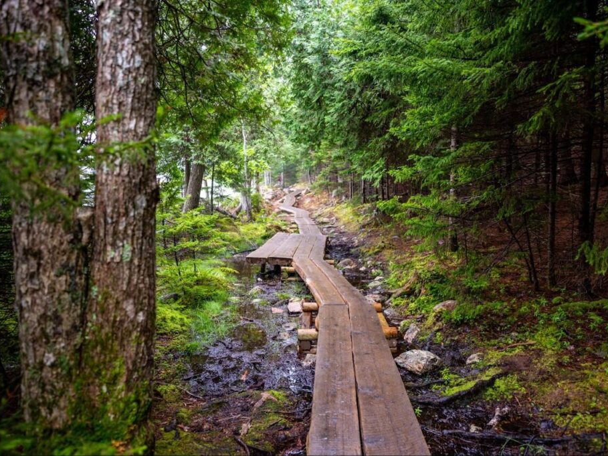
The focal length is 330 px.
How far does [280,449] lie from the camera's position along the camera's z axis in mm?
3420

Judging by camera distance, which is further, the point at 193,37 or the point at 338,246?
the point at 338,246

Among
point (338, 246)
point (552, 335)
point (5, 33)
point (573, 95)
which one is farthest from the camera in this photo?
point (338, 246)

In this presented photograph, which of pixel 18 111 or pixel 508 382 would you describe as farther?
pixel 508 382

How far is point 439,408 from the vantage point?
412 centimetres

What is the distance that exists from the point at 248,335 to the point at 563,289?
5.74 metres

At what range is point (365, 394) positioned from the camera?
3.65 m

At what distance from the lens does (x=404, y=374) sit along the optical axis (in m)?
5.06

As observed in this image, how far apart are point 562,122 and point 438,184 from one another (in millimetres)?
2445

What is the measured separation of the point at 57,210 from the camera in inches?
91.7

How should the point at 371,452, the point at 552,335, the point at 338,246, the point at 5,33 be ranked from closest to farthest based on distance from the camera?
the point at 5,33, the point at 371,452, the point at 552,335, the point at 338,246

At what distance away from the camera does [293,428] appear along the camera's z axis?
3774mm

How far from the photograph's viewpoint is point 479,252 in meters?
6.40

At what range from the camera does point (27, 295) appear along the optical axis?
2.36 meters

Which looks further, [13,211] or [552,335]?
[552,335]

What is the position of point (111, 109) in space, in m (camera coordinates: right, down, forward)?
(-1.46, -0.90, 2.57)

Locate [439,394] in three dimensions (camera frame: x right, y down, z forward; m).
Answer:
(1.82, 2.24, 4.40)

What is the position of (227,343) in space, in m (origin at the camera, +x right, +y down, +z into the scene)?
(-1.41, 2.12, 6.15)

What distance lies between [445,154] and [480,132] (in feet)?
4.50

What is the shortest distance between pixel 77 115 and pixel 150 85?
1.22m

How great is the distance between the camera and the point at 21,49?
2214mm

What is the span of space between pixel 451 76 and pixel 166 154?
1232cm

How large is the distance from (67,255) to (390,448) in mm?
2995
